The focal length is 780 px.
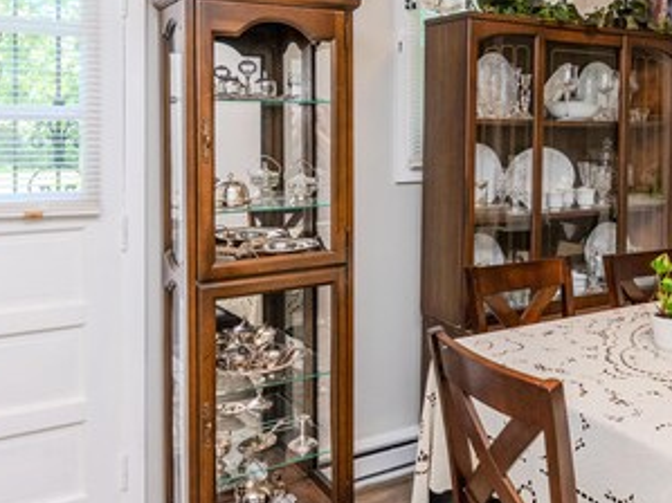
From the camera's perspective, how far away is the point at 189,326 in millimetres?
2418

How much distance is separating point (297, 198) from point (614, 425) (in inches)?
55.3

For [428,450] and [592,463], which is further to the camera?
[428,450]

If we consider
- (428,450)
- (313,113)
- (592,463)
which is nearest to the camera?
(592,463)

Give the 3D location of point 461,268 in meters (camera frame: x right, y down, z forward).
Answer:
(0.48, 0.06, 2.90)

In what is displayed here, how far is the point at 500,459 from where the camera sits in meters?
1.53

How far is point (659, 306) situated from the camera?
2.13m

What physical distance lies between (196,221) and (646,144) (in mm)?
2061

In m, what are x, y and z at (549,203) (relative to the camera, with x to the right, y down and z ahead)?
(0.89, -0.20, 3.15)

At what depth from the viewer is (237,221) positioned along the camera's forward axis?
8.38 feet

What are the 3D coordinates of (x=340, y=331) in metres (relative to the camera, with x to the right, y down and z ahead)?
(0.02, 0.26, 2.61)

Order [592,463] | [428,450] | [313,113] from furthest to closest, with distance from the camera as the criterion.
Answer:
[313,113]
[428,450]
[592,463]

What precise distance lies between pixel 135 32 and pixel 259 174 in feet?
2.00

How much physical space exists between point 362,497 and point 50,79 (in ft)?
6.21

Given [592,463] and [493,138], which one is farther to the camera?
[493,138]

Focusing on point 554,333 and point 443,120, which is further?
point 443,120

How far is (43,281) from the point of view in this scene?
2.62 metres

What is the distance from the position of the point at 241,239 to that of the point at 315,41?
26.8 inches

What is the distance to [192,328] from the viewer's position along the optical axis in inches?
95.0

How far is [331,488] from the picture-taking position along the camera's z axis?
270 cm

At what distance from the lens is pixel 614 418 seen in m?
1.57

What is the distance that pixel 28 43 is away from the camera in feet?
8.24

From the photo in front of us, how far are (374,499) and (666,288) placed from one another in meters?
1.53
